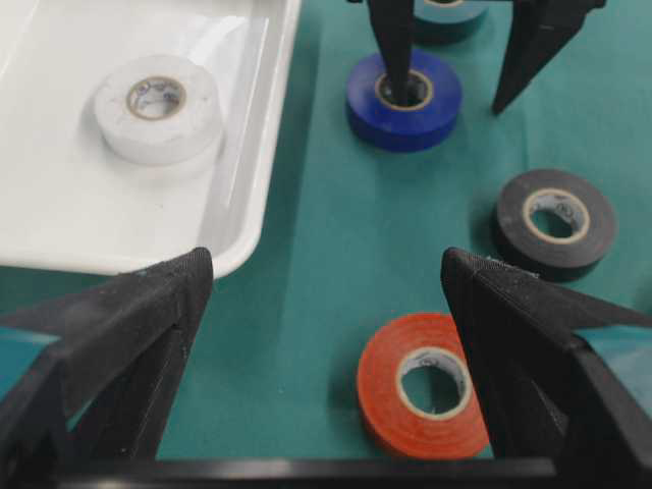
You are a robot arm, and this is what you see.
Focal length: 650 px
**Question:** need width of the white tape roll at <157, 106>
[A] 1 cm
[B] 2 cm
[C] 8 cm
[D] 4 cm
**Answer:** C

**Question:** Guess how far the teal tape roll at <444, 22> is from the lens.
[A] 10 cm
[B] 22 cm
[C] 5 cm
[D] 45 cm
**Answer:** D

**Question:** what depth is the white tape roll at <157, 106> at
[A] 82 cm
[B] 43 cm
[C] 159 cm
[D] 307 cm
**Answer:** B

